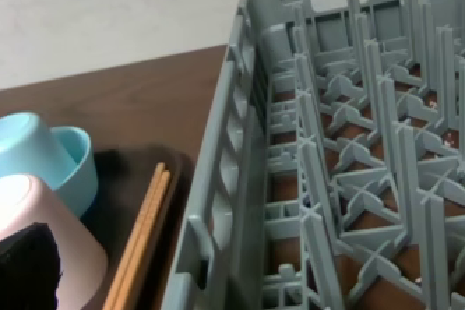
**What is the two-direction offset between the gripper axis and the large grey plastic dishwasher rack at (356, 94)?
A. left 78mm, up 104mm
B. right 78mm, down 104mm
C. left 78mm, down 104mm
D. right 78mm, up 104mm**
B.

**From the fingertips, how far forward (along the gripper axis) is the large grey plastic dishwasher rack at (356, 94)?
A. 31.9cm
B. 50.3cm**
A.

